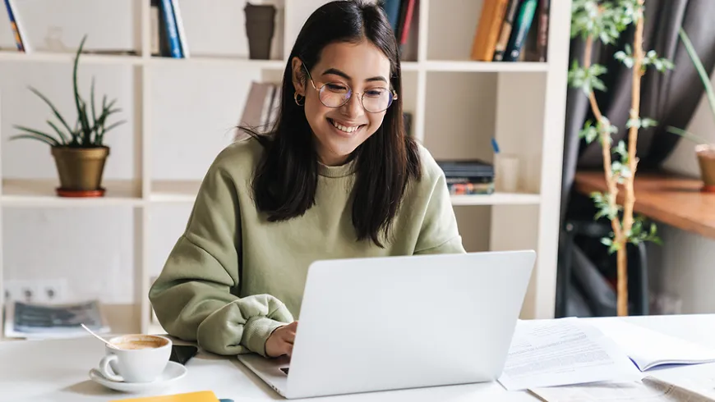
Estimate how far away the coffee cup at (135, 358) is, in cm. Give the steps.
Edge pixels: (101, 360), (169, 360)
Actual size ≈ 9.0 cm
Size in the image = 169 - 101 = 68 px
Focal length ≈ 890 px
Distance from the camera = focal length · actual size / size in the image = 890 · 9.0 / 68 = 117.8 cm
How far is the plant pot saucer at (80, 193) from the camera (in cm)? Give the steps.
Edge pixels: (56, 192), (105, 193)
Actual size ≈ 13.7 cm
Size in the image = √((105 - 56)² + (193 - 192)²) = 49 px
Distance from the camera = focal length · actual size / size in the image = 890 · 13.7 / 49 = 248.8 cm
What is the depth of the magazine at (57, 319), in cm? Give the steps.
Edge pixels: (5, 320), (104, 319)
Actual size ≈ 29.3 cm
Size in the image = √((104 - 5)² + (320 - 319)²) = 99 px
Distance from the camera = focal length · actual size / size in the image = 890 · 29.3 / 99 = 263.4 cm
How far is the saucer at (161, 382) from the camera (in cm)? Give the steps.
Edge pixels: (90, 379), (186, 371)
Actual size ≈ 12.9 cm
Size in the image = √((186 - 90)² + (379 - 371)²) = 96 px
Distance from the camera = focal length · actual size / size in the image = 890 · 12.9 / 96 = 119.6 cm
